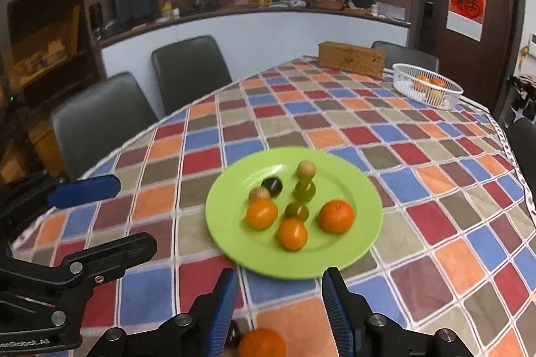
Prompt: depth of the orange located at (261, 350)
Response: 16.8 cm

Prompt: depth of the white basket
Response: 62.2 cm

Prompt: depth of the green plate
Response: 25.6 cm

Prompt: depth of the woven box located at (339, 55)
Response: 76.4 cm

